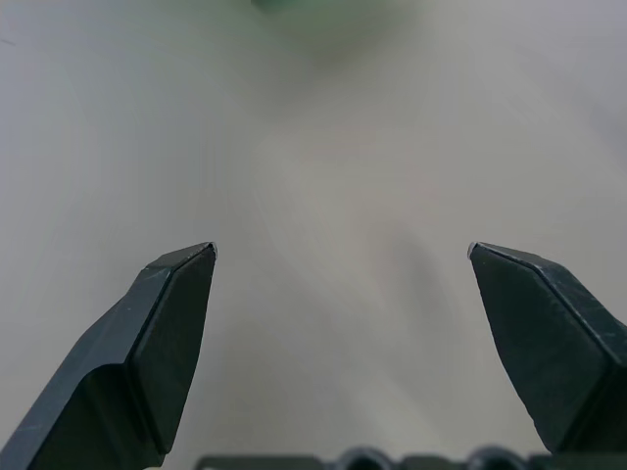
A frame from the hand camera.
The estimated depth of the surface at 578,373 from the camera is 6 centimetres.
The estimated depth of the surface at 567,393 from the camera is 7 centimetres.
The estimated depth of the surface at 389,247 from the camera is 13 centimetres.
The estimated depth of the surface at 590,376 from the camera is 6 centimetres.
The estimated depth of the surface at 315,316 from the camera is 12 centimetres.
